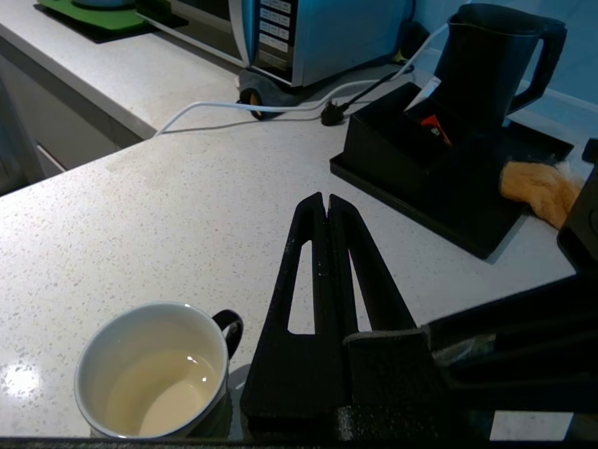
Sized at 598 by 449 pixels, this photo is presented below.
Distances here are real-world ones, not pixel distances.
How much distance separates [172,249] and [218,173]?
150 mm

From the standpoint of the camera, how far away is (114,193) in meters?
0.50

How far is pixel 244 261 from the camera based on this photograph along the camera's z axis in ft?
1.44

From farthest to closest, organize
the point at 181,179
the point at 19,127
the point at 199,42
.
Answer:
the point at 19,127 → the point at 199,42 → the point at 181,179

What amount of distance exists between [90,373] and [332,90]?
0.59m

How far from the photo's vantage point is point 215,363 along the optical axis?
27.2cm

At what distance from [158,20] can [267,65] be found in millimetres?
319

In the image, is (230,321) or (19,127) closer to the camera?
(230,321)

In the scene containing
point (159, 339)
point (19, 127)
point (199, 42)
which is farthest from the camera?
point (19, 127)

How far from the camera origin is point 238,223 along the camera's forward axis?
0.48m

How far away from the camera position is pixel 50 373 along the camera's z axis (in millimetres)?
327

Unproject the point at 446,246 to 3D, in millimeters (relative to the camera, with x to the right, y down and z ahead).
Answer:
(179, 26, 493)

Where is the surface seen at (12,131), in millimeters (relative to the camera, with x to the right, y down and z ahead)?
(-990, -321, 1377)

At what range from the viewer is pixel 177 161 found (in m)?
0.56

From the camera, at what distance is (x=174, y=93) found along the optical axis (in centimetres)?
70.9

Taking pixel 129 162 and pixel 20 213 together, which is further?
pixel 129 162

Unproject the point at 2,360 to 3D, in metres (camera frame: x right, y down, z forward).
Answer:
(-0.248, 0.114, 0.330)

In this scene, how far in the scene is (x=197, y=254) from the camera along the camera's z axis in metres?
0.44

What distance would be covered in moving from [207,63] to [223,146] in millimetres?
307

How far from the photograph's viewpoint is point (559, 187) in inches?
21.53

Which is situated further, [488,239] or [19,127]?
[19,127]

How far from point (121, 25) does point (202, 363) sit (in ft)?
2.80

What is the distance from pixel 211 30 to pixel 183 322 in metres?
0.71
